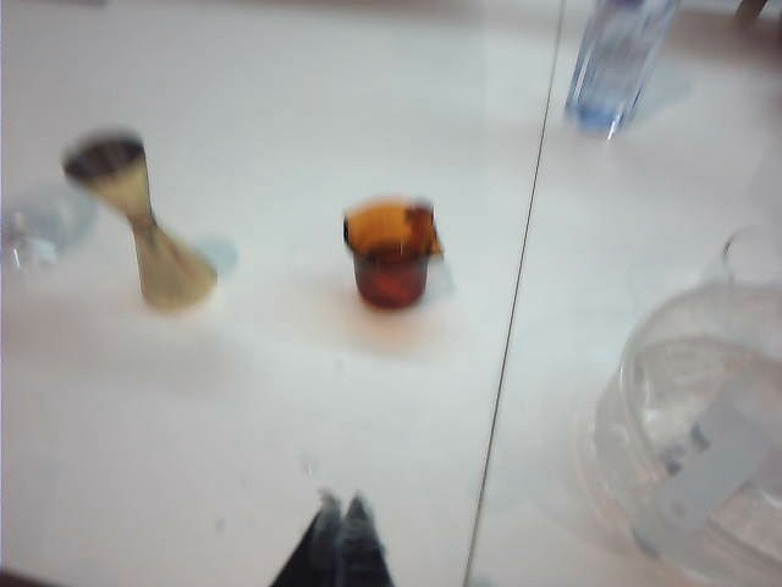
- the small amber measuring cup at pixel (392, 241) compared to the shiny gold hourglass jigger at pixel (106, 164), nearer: The shiny gold hourglass jigger
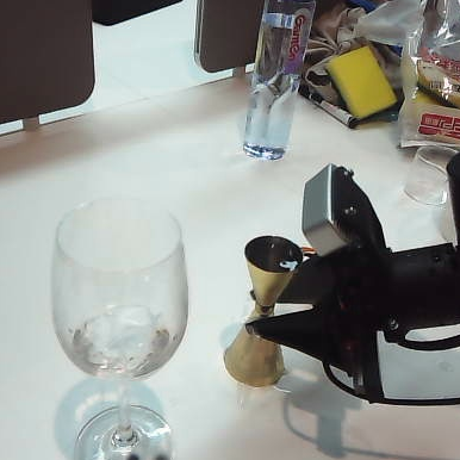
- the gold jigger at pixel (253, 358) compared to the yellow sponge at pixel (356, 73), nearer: The gold jigger
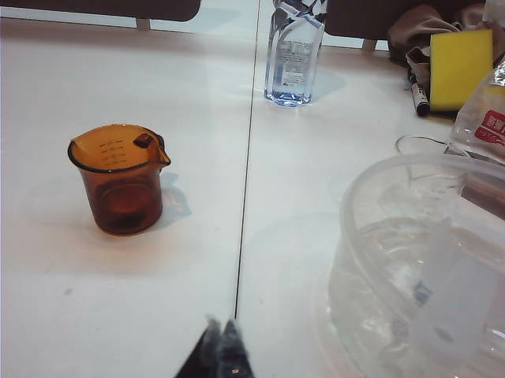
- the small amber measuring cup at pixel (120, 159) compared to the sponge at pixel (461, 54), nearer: The small amber measuring cup
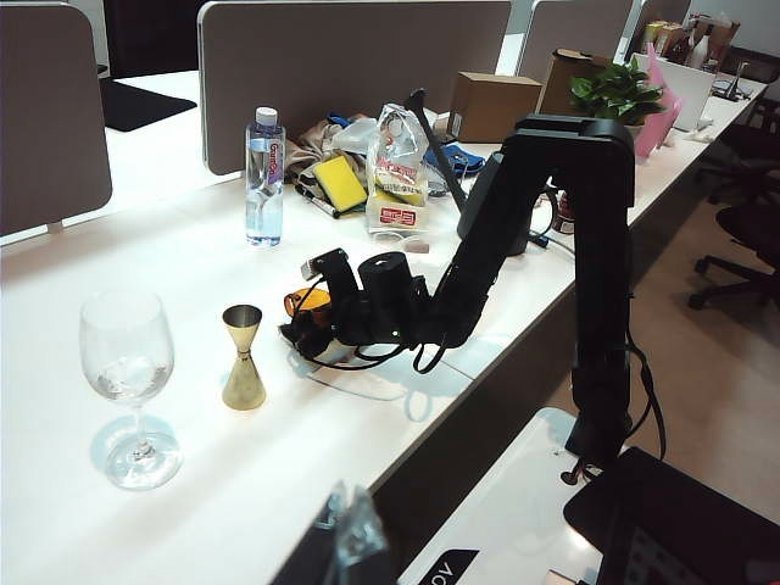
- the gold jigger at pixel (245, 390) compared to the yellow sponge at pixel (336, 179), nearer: The gold jigger
